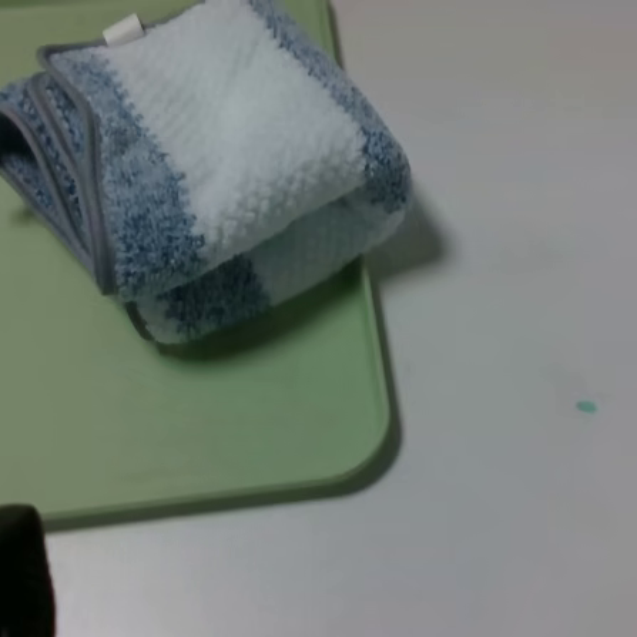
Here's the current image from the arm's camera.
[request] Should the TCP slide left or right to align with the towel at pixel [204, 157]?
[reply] Left
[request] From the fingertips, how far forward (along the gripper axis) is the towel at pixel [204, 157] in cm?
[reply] 30.6 centimetres
